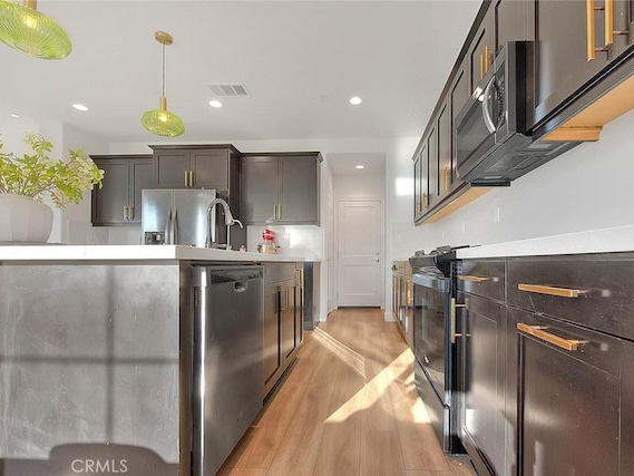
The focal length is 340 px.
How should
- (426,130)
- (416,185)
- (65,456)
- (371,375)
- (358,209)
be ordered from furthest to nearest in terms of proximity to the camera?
(358,209) → (416,185) → (426,130) → (371,375) → (65,456)

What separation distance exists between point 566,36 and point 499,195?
146 cm

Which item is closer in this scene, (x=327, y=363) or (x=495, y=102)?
(x=495, y=102)

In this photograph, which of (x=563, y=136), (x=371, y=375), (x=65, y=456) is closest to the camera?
(x=65, y=456)

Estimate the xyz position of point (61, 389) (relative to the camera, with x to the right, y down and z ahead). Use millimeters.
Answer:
(-833, 496, 1131)

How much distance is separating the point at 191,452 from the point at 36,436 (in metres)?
0.50

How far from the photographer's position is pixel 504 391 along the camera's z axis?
3.58 ft

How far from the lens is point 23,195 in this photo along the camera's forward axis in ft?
4.58

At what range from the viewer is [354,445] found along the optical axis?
65.7 inches

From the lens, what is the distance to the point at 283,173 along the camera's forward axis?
16.5ft

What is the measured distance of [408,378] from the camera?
2.59 m

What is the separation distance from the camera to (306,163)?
5.02 meters

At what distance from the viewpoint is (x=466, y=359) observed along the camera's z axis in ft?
4.78

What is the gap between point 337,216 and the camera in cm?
678

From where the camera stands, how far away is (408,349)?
136 inches

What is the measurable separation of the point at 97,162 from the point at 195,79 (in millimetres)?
2731

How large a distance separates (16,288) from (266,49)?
8.90 feet

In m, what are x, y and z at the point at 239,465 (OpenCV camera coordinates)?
(-0.35, 1.02, 1.52)

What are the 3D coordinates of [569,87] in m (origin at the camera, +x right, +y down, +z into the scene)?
(0.82, -0.49, 1.07)

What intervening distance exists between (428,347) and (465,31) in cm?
252

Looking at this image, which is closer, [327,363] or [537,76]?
[537,76]

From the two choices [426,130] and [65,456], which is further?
[426,130]

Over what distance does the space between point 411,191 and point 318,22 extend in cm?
305
